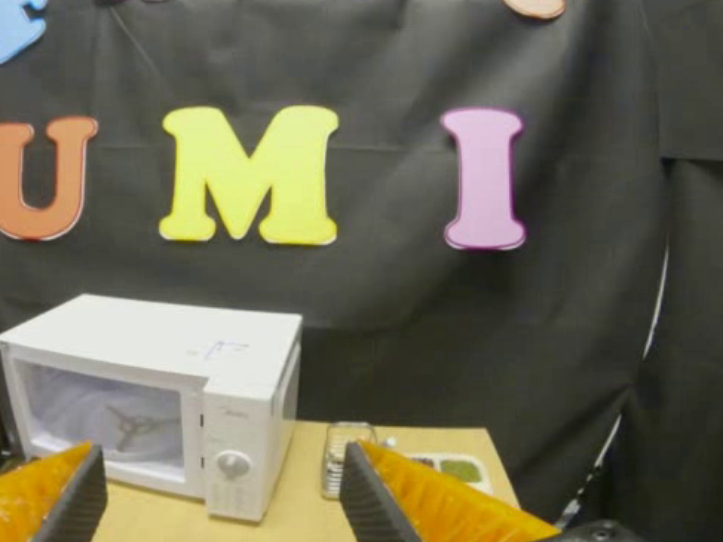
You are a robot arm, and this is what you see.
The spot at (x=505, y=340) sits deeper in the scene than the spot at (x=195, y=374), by 43.6 cm.
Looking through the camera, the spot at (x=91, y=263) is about 92.3 cm away.
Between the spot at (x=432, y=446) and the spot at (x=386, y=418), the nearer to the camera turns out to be the spot at (x=432, y=446).
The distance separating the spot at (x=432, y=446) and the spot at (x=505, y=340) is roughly 29.1 cm.
